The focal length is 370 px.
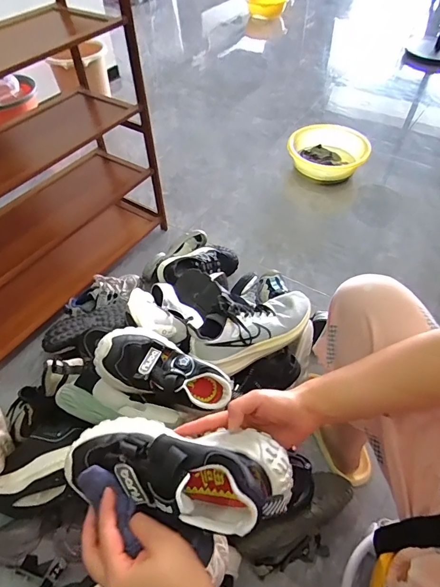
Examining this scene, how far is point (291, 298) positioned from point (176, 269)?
32.9cm

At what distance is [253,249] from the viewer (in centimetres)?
117.5

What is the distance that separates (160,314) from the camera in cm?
68.5

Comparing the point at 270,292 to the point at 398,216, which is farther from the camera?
the point at 398,216

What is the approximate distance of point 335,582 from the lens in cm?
65.7

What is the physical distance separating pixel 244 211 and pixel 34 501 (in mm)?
968

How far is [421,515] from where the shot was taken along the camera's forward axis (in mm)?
456

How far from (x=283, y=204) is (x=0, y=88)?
100.8 cm

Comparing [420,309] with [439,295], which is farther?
[439,295]

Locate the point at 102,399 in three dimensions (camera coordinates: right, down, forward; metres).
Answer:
(-0.189, 0.170, 0.603)

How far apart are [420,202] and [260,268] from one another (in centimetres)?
70.9

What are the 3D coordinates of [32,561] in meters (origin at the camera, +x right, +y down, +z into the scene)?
(-0.309, 0.440, 0.615)

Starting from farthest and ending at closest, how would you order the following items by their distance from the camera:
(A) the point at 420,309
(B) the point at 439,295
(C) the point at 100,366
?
(B) the point at 439,295 → (C) the point at 100,366 → (A) the point at 420,309

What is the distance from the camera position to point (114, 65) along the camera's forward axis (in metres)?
1.844

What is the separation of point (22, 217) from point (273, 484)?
1220mm

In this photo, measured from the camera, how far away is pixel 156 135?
1.500m

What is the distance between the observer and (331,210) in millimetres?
1287

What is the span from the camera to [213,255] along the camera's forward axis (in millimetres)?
1036

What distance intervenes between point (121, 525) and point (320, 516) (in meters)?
0.434

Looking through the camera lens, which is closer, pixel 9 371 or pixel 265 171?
pixel 9 371

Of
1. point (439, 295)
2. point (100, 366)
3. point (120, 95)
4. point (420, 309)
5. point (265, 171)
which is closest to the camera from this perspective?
point (420, 309)

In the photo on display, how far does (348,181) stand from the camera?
1.328 m

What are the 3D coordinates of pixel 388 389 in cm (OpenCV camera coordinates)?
(18.3, 10.4, 40.7)
